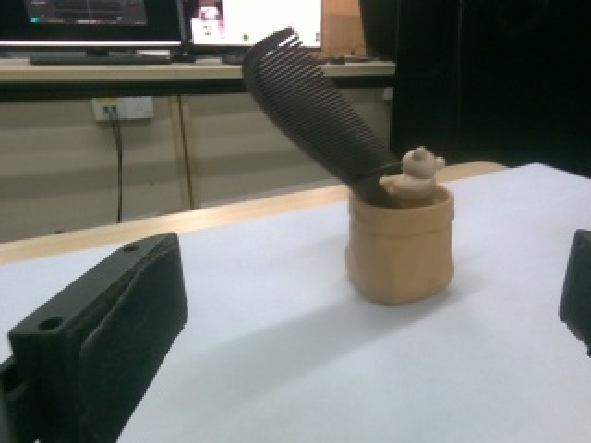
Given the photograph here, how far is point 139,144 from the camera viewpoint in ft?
4.487

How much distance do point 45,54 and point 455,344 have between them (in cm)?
170.1

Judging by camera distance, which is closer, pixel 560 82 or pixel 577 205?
pixel 577 205

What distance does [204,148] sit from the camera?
149.7cm

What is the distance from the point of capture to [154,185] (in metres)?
1.441

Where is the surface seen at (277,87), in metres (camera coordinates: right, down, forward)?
(-0.009, -0.070, 0.210)

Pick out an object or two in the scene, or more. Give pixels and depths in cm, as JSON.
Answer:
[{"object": "black comb", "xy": [311, 102], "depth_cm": 21.7}]

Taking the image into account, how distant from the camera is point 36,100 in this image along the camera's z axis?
116.5cm

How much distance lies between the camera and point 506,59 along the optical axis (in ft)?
4.269

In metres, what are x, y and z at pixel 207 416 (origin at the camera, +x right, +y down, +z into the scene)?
(-0.045, 0.101, 0.211)

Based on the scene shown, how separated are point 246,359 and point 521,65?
55.11 inches

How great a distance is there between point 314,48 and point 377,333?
5.846 ft

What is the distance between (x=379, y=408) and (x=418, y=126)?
1.363 metres

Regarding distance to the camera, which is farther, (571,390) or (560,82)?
(560,82)

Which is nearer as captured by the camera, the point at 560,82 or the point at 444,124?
the point at 560,82

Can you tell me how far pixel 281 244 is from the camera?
0.381 meters

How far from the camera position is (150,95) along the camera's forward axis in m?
1.237

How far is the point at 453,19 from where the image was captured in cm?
129.8
